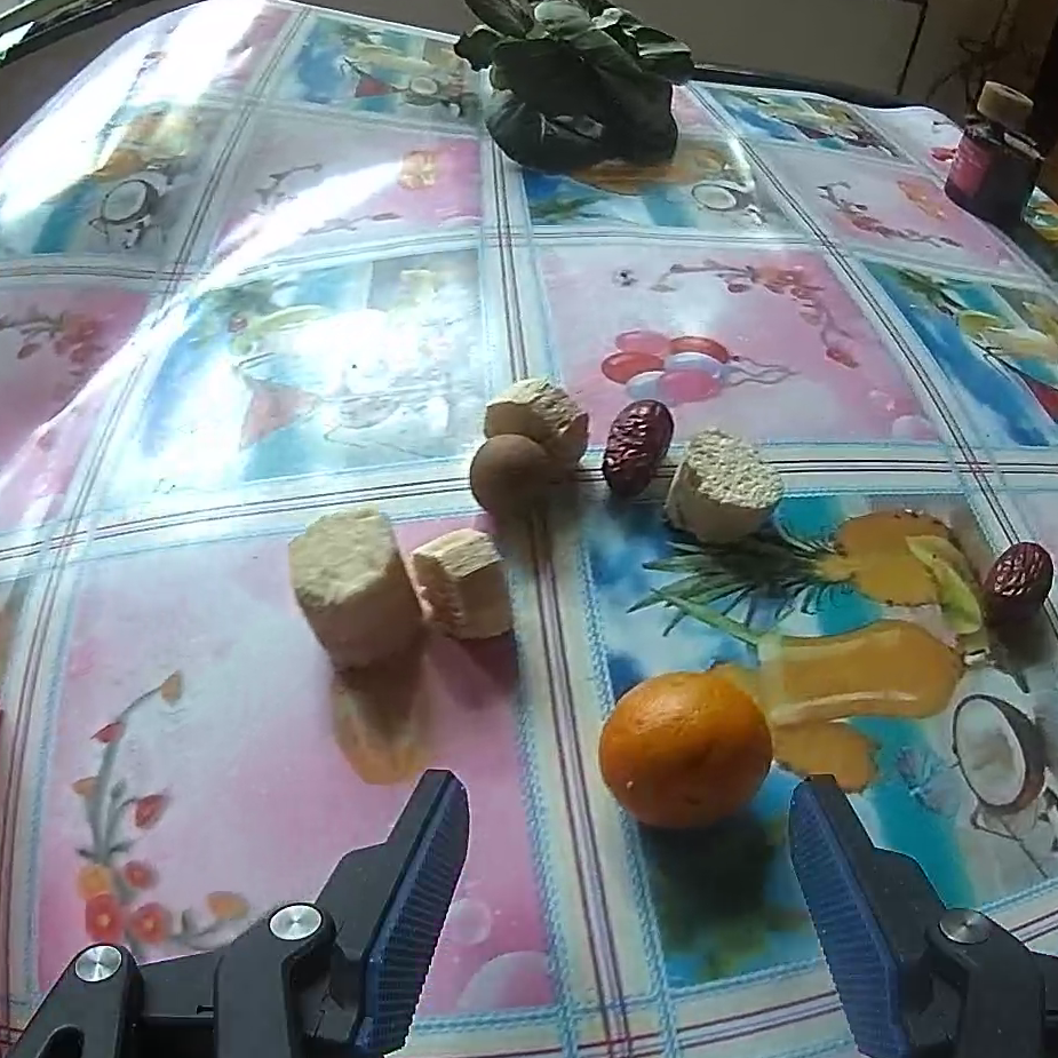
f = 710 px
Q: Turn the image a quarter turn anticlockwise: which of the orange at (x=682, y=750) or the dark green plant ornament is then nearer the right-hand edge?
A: the orange
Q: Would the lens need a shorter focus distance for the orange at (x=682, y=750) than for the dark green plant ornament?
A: yes
